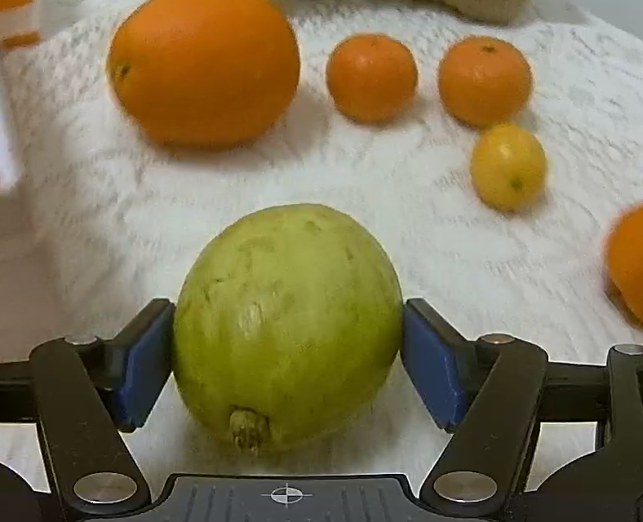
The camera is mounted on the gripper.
> Please tell me the depth of the green guava near column 287, row 329 as seen from the camera.
About 11.5 centimetres
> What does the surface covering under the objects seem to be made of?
Textured fabric
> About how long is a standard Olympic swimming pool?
An Olympic swimming pool is 50 metres long.
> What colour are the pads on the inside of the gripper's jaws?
The pads are dark blue.
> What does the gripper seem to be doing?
Grasping a piece of fruit
